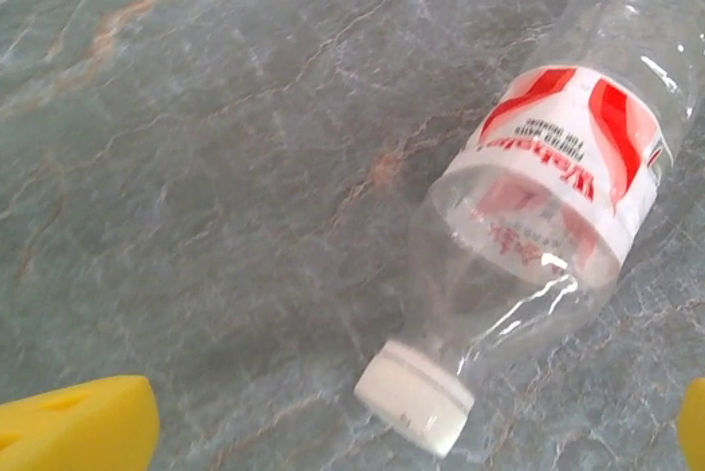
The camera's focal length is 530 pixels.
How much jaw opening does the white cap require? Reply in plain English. Probably around 2.1 centimeters.
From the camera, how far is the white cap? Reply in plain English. Roughly 13.9 centimeters from the viewpoint.
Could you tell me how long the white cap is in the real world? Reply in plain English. 3.0 centimeters or so.
